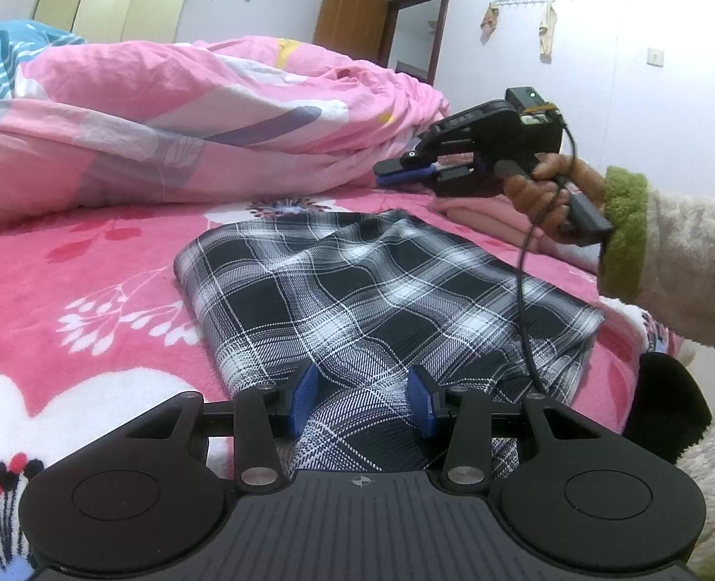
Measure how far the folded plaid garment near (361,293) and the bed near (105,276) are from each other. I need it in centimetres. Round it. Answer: ~21 centimetres
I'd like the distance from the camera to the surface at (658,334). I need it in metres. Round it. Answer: ~0.34 metres
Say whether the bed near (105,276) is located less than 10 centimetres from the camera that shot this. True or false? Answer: false
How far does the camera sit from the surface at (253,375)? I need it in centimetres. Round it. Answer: ~14 centimetres
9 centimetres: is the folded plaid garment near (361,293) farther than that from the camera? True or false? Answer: true
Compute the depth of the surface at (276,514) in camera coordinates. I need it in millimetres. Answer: ~50 millimetres
